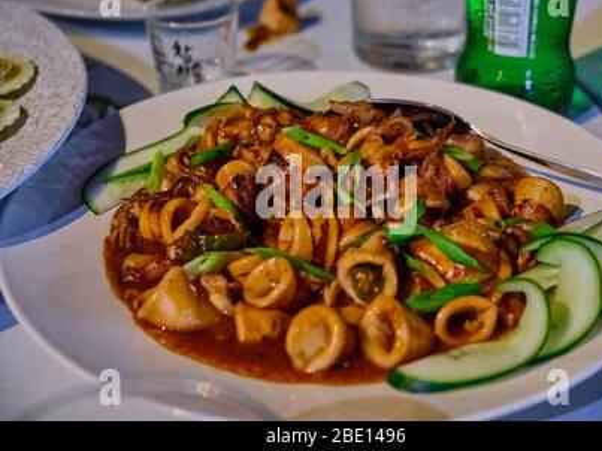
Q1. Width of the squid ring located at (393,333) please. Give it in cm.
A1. 3.2

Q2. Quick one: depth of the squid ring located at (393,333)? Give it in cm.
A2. 60.9

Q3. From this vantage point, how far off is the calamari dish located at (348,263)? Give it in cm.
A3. 63.1

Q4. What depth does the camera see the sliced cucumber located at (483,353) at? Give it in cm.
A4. 59.7

